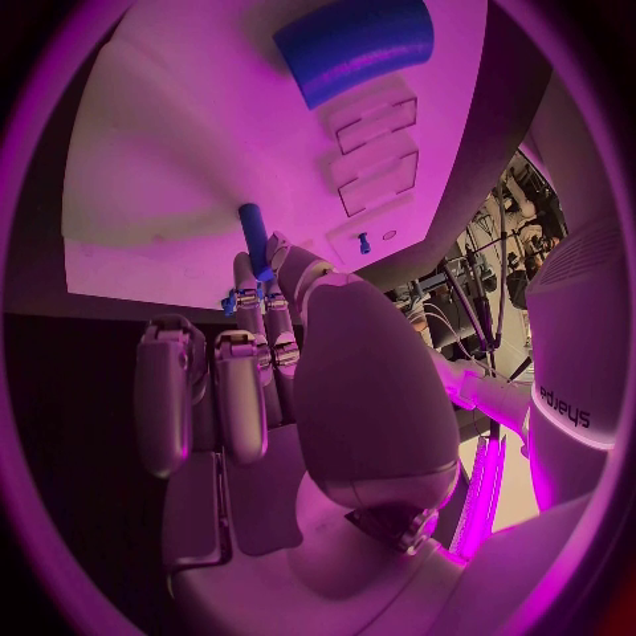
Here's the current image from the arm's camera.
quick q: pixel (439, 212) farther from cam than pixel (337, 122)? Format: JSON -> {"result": true}
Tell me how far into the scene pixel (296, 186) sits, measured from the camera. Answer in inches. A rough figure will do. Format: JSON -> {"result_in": 5}
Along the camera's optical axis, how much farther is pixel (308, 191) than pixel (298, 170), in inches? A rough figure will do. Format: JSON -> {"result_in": 1}
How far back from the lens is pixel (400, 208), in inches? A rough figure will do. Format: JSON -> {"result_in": 7}
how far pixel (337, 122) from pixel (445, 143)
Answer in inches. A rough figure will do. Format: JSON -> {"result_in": 4}
